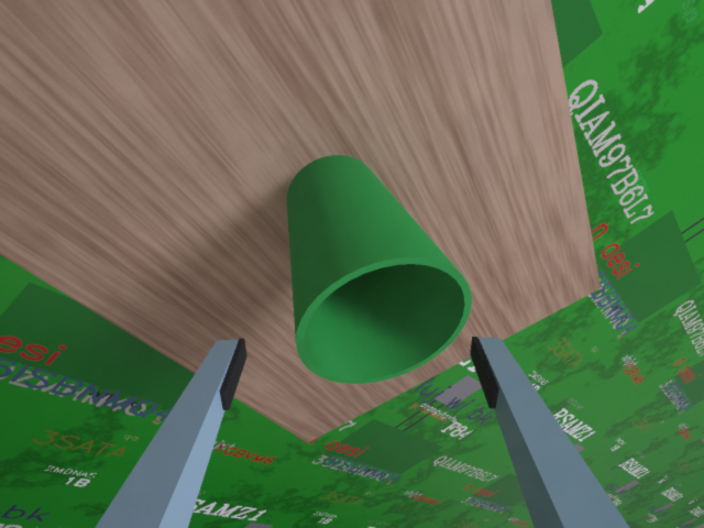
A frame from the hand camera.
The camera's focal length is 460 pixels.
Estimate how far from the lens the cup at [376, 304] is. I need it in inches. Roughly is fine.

9 in

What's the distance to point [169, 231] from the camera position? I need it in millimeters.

232 mm

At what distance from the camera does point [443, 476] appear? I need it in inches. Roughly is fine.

21 in

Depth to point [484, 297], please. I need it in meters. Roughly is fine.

0.33 m

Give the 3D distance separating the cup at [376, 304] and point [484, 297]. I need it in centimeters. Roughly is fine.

14 cm

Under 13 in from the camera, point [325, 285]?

yes

